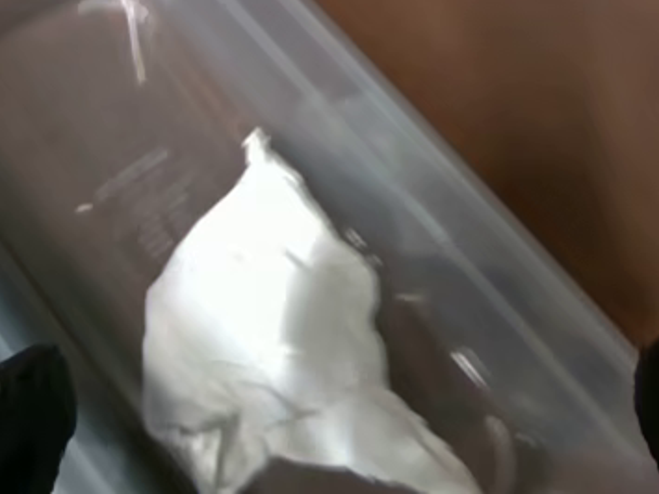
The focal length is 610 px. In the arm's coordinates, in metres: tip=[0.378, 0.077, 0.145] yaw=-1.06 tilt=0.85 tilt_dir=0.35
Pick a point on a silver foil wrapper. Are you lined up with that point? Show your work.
Silver foil wrapper: at (264, 353)
Where the gripper would land if lowered vertically: (279, 387)
Offset right in the picture ≈ -0.006 m
Offset up in the picture ≈ 0.011 m
Picture right, in the arm's axes = (cos(yaw), sin(yaw)) = (cos(-1.06), sin(-1.06)) = (0.489, -0.872)
Picture up, in the arm's axes = (-sin(yaw), cos(yaw)) = (0.872, 0.489)
Move = offset right * picture right + offset up * picture up = -0.006 * (0.489, -0.872) + 0.011 * (0.872, 0.489) = (0.007, 0.011) m
New position = tip + move = (0.378, 0.077) + (0.007, 0.011) = (0.385, 0.088) m
Length of the move = sqrt(0.007^2 + 0.011^2) = 0.013 m
Lined up (within 0.02 m)? 0.013 < 0.02, so yes
